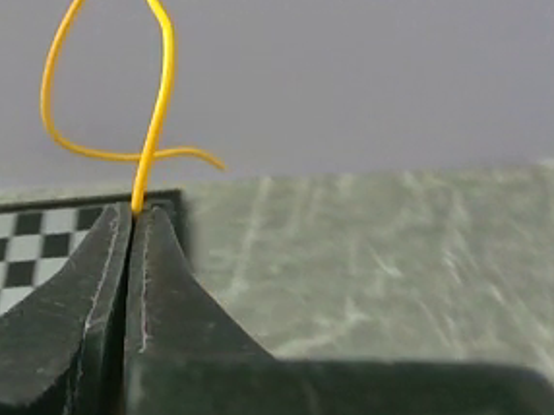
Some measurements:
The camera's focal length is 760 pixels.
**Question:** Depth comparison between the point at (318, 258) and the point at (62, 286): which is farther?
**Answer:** The point at (318, 258)

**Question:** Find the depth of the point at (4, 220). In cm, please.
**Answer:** 83.0 cm

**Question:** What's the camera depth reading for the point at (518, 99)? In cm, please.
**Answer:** 83.9 cm

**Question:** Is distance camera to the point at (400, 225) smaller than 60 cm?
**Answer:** No

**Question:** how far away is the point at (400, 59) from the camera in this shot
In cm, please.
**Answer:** 79.2 cm

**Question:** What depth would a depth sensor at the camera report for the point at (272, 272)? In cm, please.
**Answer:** 81.2 cm

